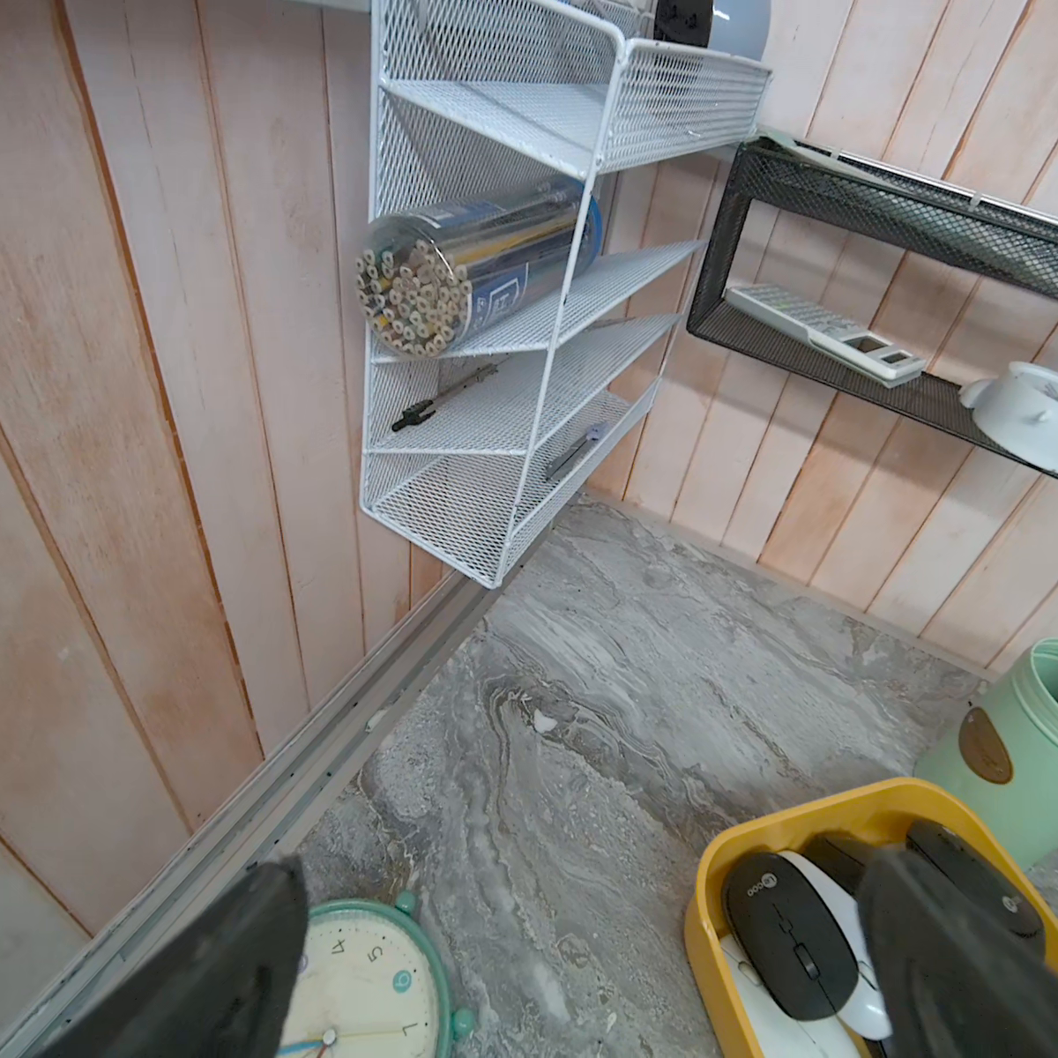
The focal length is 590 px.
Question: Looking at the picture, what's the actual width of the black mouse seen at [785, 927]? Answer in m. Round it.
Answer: Somewhere near 0.06 meters.

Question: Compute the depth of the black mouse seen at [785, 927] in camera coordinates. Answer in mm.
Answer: That's 365 millimeters.

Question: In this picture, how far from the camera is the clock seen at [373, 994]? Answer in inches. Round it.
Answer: Its depth is about 13 inches.

